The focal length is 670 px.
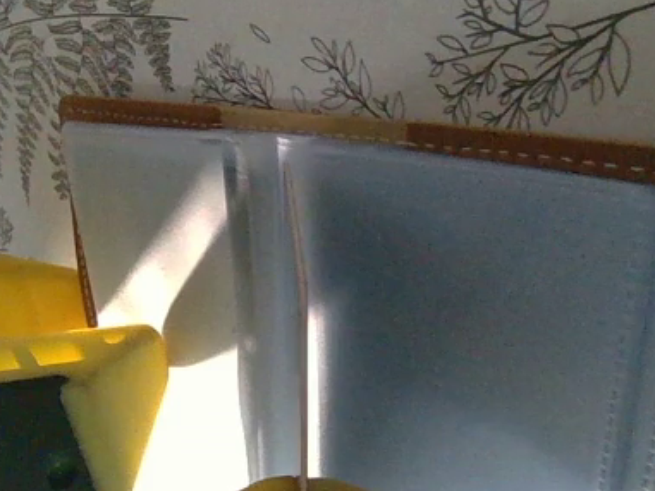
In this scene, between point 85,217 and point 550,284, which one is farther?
point 85,217

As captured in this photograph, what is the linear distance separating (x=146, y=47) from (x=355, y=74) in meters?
0.058

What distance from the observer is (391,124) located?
113 millimetres

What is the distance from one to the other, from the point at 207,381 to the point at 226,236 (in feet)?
0.133

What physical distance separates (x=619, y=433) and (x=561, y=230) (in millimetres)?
31

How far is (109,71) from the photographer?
0.161 metres

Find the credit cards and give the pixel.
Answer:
[303,330]

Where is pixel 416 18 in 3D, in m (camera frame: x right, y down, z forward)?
(0.014, -0.035, 0.105)

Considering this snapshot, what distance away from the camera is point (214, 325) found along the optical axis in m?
0.150

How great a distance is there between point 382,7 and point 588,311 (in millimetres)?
57

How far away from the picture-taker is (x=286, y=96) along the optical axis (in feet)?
0.415

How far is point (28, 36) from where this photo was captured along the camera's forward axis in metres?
0.180

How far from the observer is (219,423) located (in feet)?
0.524

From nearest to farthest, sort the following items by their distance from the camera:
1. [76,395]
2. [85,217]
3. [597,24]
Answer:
1. [597,24]
2. [76,395]
3. [85,217]

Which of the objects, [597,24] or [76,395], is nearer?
[597,24]

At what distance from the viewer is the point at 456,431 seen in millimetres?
117

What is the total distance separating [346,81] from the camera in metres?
0.117

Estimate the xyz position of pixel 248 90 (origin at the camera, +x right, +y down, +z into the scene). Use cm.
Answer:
(-1.6, -3.1, 13.2)
